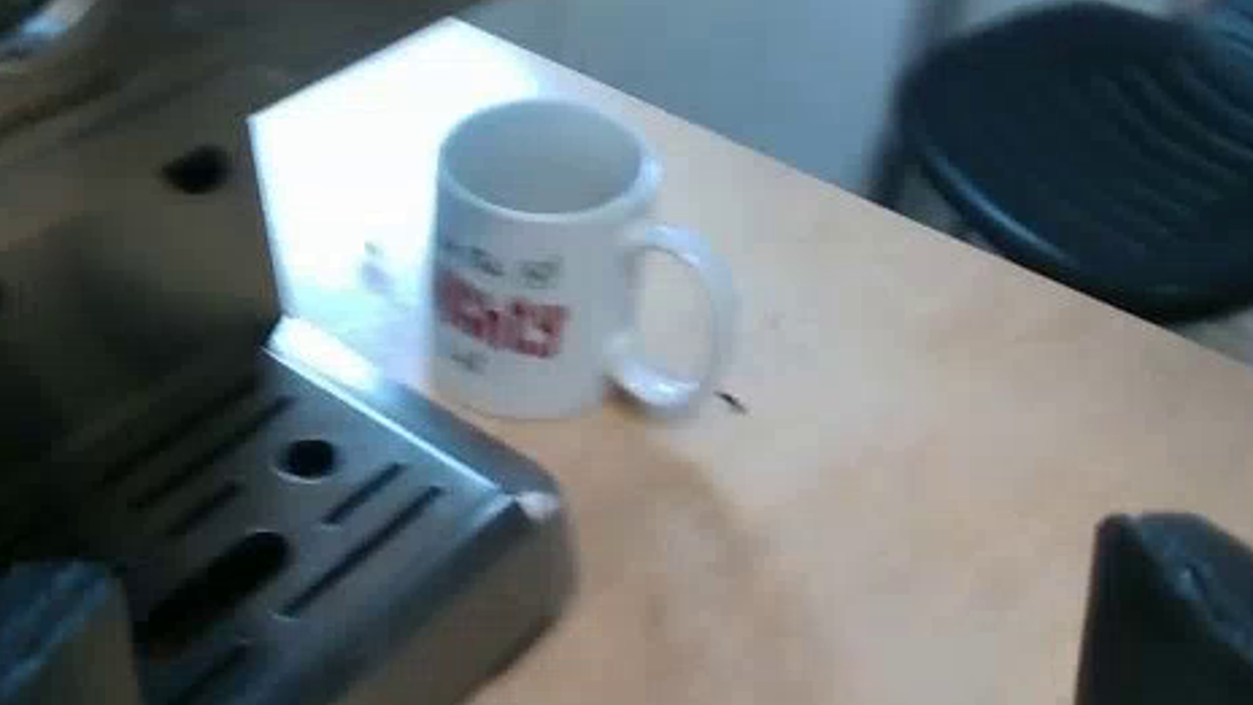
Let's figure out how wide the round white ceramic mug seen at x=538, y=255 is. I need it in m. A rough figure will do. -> 0.10
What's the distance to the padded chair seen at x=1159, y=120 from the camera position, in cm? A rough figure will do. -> 115
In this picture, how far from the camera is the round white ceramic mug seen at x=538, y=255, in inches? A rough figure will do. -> 22
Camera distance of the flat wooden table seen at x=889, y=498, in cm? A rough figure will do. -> 59
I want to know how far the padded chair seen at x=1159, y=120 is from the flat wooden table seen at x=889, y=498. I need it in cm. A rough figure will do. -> 67
